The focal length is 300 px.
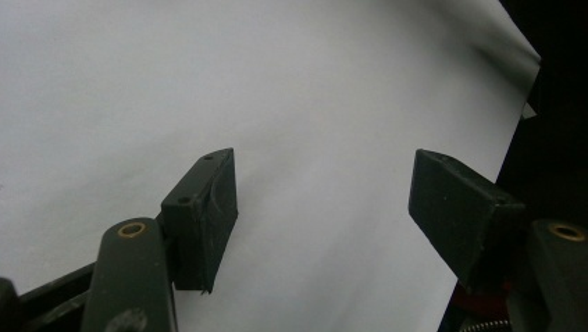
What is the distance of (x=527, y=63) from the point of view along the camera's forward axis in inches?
11.23

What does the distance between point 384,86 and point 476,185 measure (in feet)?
0.438

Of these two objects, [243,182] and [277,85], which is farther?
[277,85]

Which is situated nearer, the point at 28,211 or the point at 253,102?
the point at 28,211

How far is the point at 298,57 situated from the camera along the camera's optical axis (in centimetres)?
17.6

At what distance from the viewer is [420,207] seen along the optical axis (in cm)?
10.5

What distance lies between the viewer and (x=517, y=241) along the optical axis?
72 mm

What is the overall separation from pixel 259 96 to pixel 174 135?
4.8 cm

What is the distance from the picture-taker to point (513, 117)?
24.9 cm

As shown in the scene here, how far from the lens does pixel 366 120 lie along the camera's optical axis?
0.183 meters

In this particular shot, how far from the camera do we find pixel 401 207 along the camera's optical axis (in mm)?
174

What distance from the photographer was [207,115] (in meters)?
0.143

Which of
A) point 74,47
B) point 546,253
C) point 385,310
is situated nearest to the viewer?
point 546,253

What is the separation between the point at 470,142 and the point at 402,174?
0.075 meters

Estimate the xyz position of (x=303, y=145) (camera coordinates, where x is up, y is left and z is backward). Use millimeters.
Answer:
(11, -5, -160)

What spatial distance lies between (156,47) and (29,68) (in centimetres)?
4.9

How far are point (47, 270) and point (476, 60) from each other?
1.002ft

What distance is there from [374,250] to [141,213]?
4.46 inches

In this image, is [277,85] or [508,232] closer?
[508,232]

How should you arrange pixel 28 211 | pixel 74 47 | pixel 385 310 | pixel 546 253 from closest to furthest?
pixel 546 253
pixel 28 211
pixel 74 47
pixel 385 310

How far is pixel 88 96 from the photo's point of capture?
12.5 centimetres

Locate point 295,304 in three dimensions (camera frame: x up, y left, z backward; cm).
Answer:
(-6.2, -0.1, -13.4)

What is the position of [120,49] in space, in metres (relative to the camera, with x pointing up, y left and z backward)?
(0.053, 0.079, -0.136)
